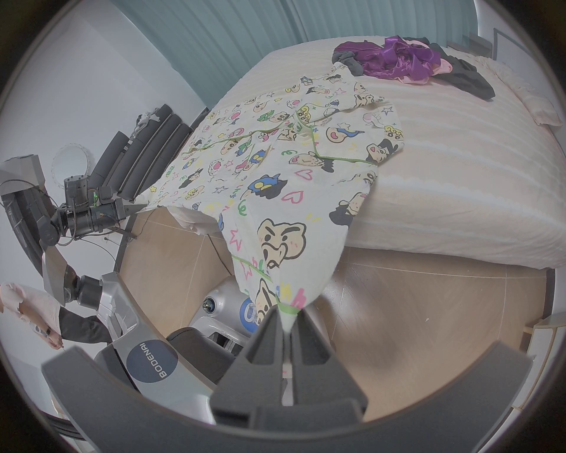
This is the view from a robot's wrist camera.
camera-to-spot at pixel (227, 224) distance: 153 mm
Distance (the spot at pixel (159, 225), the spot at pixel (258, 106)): 1363 mm
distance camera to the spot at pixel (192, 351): 211 mm
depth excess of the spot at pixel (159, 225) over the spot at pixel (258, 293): 1047 mm
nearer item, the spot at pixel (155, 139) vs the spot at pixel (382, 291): the spot at pixel (382, 291)
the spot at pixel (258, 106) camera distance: 372 mm
